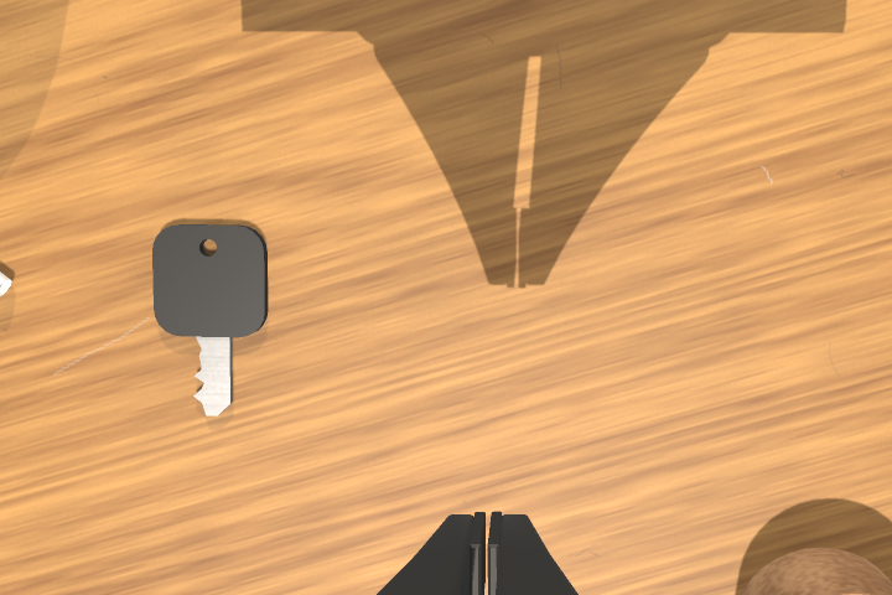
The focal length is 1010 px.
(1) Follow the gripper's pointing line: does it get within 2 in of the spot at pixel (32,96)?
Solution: nope
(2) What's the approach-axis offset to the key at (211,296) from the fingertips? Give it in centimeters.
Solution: around 8.0 cm
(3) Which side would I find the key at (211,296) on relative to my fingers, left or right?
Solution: left
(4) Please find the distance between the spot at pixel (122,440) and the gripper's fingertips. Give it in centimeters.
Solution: around 12.3 cm
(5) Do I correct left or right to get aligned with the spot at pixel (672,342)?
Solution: right
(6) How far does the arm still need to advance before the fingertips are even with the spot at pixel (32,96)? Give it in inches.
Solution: around 3.3 in
